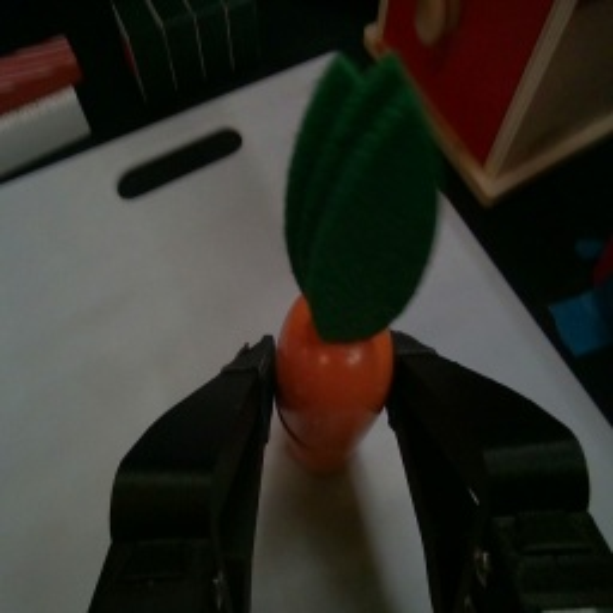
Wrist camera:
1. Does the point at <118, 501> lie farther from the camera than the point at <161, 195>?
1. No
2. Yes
1. No
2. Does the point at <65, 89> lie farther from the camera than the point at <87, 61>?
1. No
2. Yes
1. No
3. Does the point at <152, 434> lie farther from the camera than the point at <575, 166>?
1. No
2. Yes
1. No
